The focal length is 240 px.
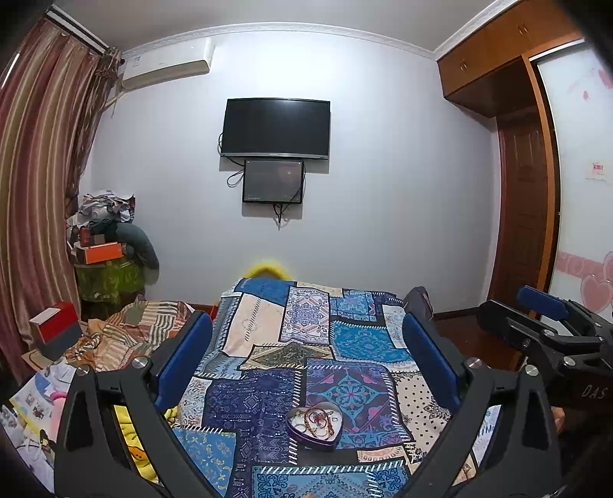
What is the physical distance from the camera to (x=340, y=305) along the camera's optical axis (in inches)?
36.33

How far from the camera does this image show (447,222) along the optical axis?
5.660ft

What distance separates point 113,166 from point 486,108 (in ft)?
11.081

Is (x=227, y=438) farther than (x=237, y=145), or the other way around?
(x=237, y=145)

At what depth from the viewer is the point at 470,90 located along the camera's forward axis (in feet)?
4.128

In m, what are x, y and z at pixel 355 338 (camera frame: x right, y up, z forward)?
(0.166, -0.321, 0.768)

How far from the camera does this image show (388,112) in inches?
60.34

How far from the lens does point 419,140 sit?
1.590 metres

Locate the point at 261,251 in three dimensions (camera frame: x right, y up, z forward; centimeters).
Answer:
(-32.5, -2.9, 163.7)

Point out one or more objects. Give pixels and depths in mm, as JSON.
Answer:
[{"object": "blue patchwork cloth", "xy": [268, 402], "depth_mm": 379}, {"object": "purple heart-shaped tin", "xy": [315, 424], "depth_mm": 320}]

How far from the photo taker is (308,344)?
683 millimetres

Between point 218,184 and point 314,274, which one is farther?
point 314,274

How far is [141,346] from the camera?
69.3 centimetres

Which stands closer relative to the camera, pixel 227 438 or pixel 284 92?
pixel 227 438

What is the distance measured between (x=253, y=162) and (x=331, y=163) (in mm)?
543

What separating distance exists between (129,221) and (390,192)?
196.3 centimetres

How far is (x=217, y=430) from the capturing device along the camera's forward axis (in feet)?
1.077

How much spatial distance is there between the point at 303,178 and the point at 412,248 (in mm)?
995
